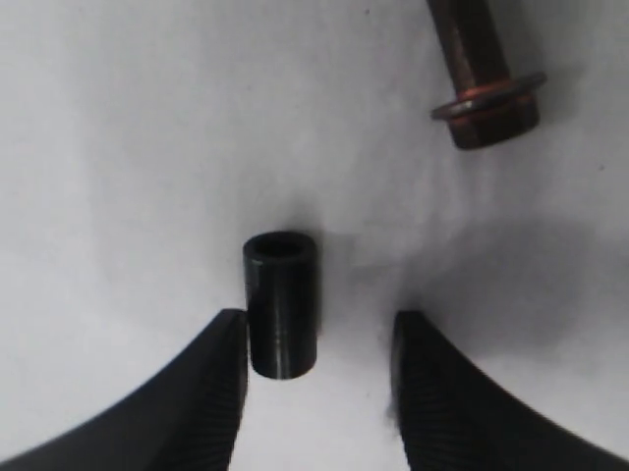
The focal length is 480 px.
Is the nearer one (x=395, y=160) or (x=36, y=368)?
(x=395, y=160)

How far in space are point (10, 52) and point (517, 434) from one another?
0.148 m

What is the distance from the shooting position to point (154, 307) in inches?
5.91

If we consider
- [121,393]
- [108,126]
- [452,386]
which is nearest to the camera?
[452,386]

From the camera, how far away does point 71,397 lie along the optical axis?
0.594 ft

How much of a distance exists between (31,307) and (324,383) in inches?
4.18

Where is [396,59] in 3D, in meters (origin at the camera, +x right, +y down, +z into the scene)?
(0.017, -0.032, 0.101)

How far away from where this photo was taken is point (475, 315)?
116 millimetres

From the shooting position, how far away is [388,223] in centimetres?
11.5

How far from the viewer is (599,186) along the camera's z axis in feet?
0.320

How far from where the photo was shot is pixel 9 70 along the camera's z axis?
0.442ft

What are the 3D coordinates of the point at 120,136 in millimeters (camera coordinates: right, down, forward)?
(-52, -21, 131)

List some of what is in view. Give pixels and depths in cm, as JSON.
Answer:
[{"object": "sleeve", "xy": [282, 303], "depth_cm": 11.2}]

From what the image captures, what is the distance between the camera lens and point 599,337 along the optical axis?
109 millimetres

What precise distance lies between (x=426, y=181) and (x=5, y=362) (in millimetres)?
175

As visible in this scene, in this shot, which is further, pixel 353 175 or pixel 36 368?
pixel 36 368

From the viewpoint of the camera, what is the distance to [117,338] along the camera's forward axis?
161mm

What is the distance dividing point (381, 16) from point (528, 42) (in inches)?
1.12
